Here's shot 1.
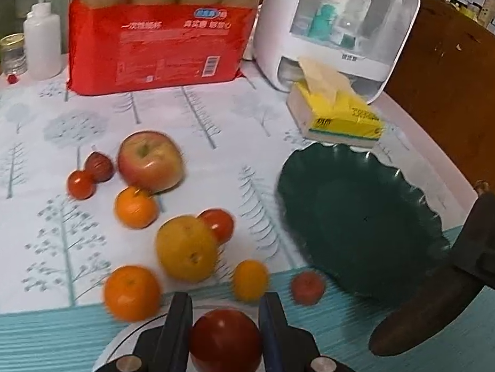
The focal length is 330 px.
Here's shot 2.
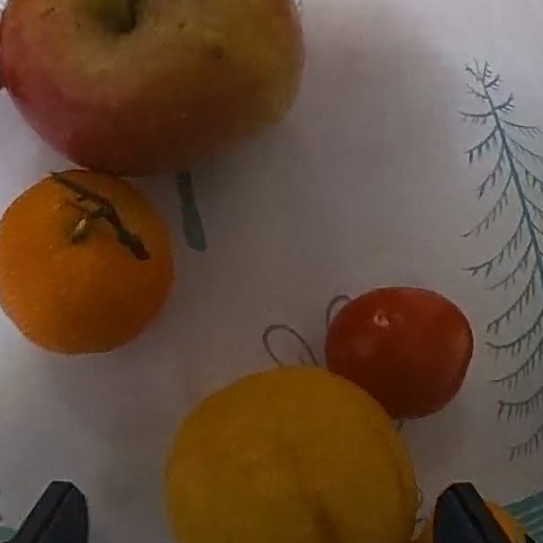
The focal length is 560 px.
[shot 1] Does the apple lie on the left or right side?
Left

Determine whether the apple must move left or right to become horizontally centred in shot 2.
Right

